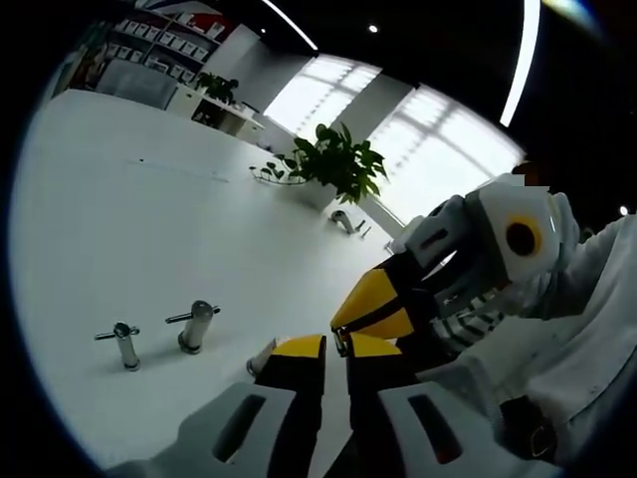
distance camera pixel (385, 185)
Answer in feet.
The range from the camera to pixel (385, 185) is 8.1 ft.
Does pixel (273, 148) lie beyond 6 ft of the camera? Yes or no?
Yes
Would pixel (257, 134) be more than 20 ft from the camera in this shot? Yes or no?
No
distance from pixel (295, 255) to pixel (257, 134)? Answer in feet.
distance from pixel (295, 255) to pixel (257, 134) is roughly 10.8 ft
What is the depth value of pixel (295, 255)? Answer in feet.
Pixel (295, 255) has a depth from the camera of 1.5 ft.
